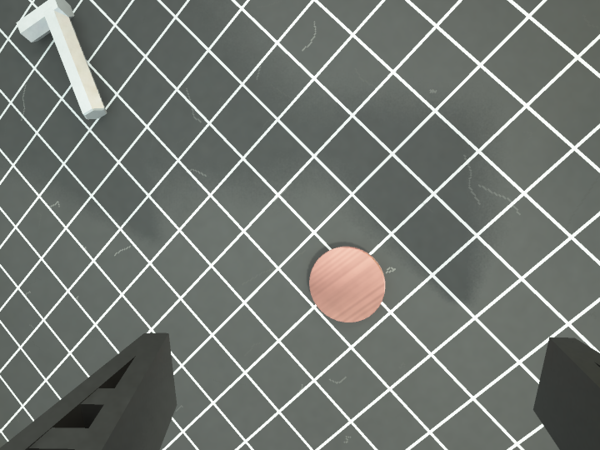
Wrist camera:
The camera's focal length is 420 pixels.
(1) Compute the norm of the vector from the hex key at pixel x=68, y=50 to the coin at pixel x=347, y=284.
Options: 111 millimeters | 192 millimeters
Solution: 111 millimeters
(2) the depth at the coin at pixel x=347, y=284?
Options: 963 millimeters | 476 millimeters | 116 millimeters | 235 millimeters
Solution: 116 millimeters
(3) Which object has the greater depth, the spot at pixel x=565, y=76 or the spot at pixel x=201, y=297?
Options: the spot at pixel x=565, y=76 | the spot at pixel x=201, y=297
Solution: the spot at pixel x=201, y=297
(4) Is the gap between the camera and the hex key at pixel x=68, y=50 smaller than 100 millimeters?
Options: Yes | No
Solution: No
